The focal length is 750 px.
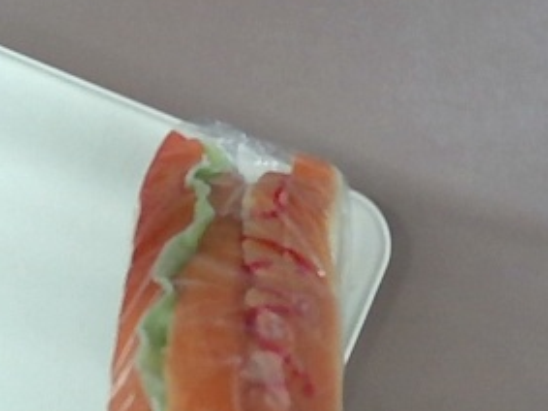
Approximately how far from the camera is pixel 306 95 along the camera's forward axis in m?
0.450

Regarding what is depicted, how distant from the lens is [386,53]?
17.28 inches

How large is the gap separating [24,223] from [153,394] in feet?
1.271

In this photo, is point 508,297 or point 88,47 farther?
point 88,47

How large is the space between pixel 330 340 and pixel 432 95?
31.8 cm

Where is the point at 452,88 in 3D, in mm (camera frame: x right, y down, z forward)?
(105, -69, 434)

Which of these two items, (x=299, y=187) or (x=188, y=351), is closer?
(x=188, y=351)

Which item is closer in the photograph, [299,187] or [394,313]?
[299,187]

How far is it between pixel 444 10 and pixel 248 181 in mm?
285

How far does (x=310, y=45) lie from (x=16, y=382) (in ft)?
0.967

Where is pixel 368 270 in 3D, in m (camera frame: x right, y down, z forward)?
(0.057, 0.039, 0.453)

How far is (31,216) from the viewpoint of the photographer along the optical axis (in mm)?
490

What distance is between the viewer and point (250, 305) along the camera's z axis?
14.4 centimetres

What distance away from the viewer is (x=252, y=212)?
0.566ft

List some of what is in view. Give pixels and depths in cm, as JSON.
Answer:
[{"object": "sandwich", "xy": [227, 336], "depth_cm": 13.7}]

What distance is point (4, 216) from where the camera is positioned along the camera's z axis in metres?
0.493

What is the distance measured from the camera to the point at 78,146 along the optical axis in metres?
0.478

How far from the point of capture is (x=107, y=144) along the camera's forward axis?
1.556 ft
